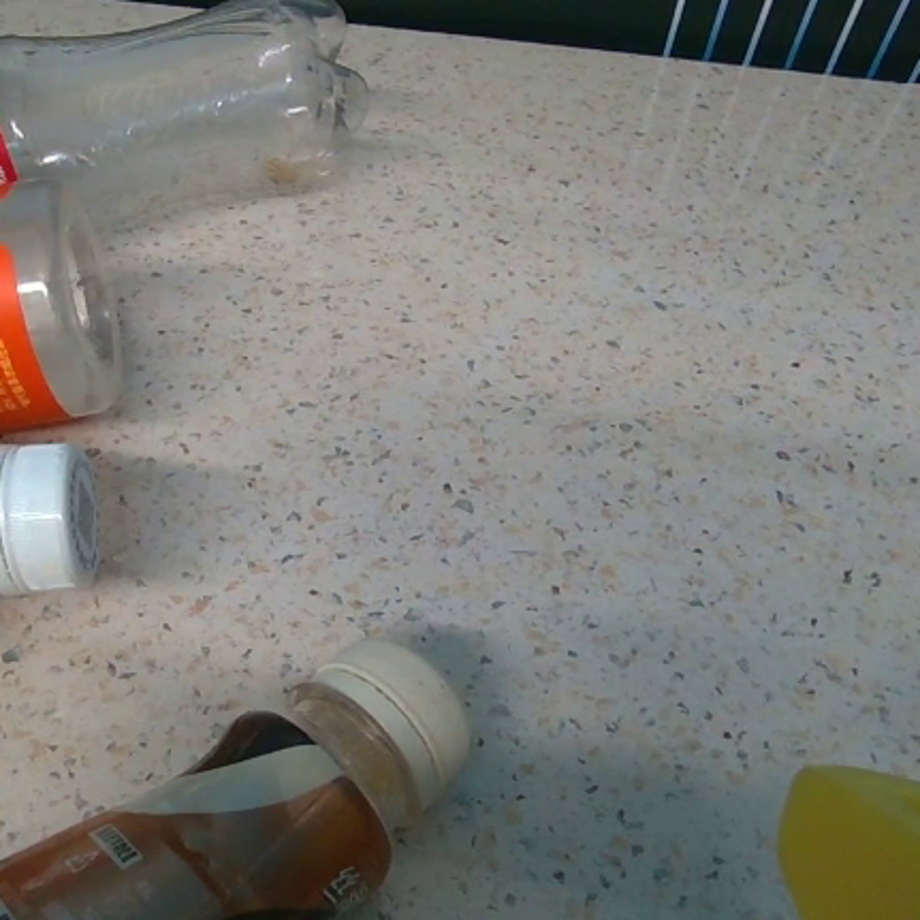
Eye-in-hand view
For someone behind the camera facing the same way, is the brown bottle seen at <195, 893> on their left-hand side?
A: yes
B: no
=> A
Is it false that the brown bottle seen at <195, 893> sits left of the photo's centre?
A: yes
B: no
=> B
